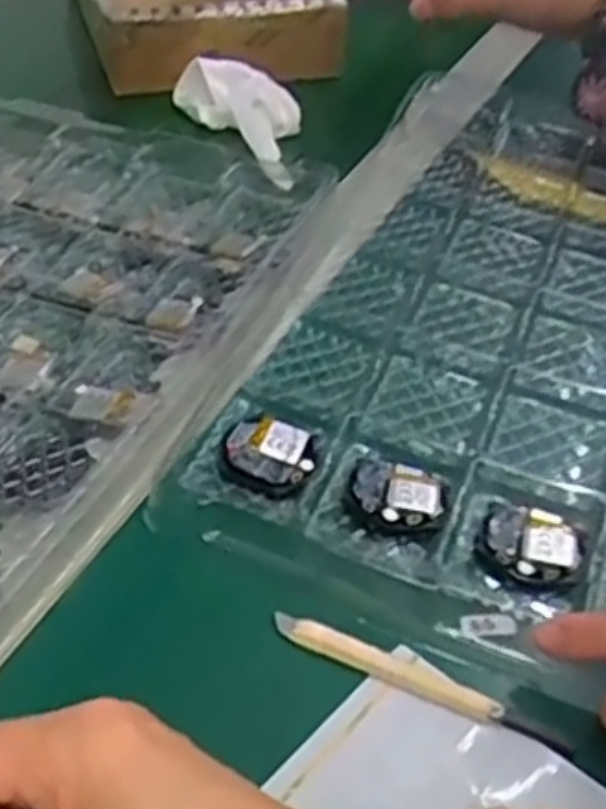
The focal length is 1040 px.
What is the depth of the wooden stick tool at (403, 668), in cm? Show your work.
Edges: (274, 619), (503, 715)
Real span across the view ≈ 9.2 cm
Apparent span = √((503 - 274)² + (715 - 619)²) = 248 px
Depth = focal length · real span / apparent span = 1040 · 9.2 / 248 = 38.6 cm
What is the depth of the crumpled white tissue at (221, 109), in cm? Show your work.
Edges: (173, 89), (293, 182)
Real span across the view ≈ 10.2 cm
Apparent span = √((293 - 173)² + (182 - 89)²) = 152 px
Depth = focal length · real span / apparent span = 1040 · 10.2 / 152 = 69.8 cm
